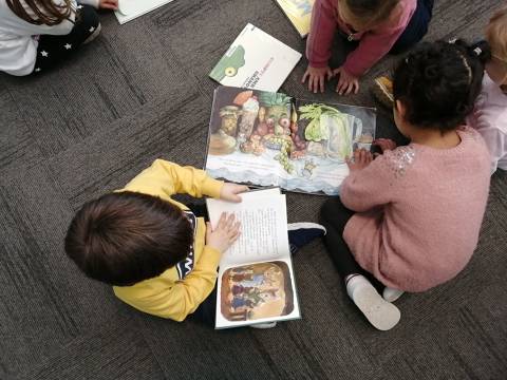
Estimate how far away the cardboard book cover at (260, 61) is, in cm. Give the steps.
Edge pixels: (259, 28), (222, 85)
True size ≈ 21.7 cm
Apparent size = √((259 - 222)² + (85 - 28)²) = 68 px
Focal length ≈ 420 px
Distance = focal length · true size / apparent size = 420 · 21.7 / 68 = 134.0 cm
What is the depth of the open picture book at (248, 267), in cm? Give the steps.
Edge pixels: (243, 192), (258, 326)
True size ≈ 35.2 cm
Apparent size = √((258 - 243)² + (326 - 192)²) = 135 px
Distance = focal length · true size / apparent size = 420 · 35.2 / 135 = 109.5 cm
